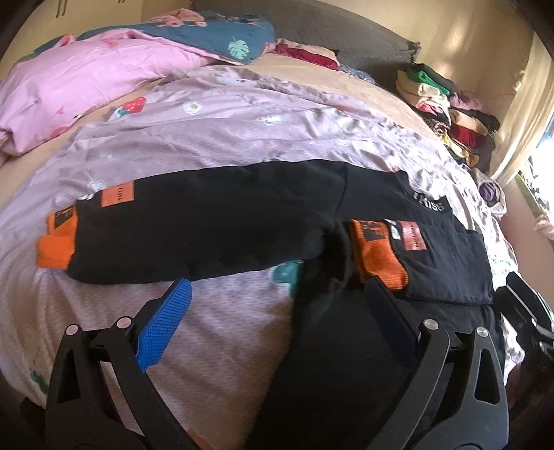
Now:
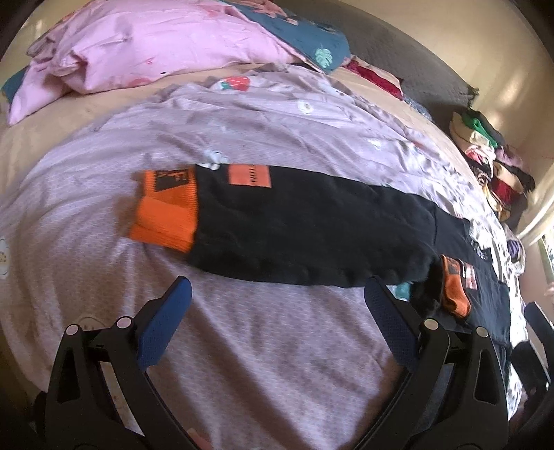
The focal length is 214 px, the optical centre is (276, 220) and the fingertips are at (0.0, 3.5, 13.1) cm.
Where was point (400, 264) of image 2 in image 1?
[265, 246]
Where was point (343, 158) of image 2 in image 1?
[218, 146]
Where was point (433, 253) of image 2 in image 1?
[325, 223]
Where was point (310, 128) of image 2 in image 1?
[188, 128]
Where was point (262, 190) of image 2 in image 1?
[126, 204]
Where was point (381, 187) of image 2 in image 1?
[260, 163]
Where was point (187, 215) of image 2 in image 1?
[68, 242]
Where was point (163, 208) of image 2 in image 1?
[53, 241]
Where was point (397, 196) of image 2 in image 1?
[281, 168]
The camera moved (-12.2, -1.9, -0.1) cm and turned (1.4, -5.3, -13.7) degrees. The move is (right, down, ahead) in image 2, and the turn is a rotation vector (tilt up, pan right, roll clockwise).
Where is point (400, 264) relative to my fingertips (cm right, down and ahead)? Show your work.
Match in image 1: (265, 246)
Lens distortion: too large to triangulate
Depth by eye ≈ 18.8 cm
Right of the camera ≈ 12.6 cm
Down from the camera ≈ 4.5 cm
Offset = (right, down, depth) − fingertips = (12.6, 4.5, 18.8) − (0.0, 3.5, 13.1) = (12.6, 1.0, 5.7) cm
Would closing now pinch that exact spot? no
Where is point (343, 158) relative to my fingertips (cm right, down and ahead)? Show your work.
Match in image 1: (218, 146)
Lens distortion: too large to triangulate
Depth by eye ≈ 28.3 cm
Right of the camera ≈ 9.5 cm
Down from the camera ≈ -8.9 cm
Offset = (right, down, depth) − fingertips = (9.5, -8.9, 28.3) − (0.0, 3.5, 13.1) = (9.5, -12.4, 15.2) cm
Would closing now pinch that exact spot? no
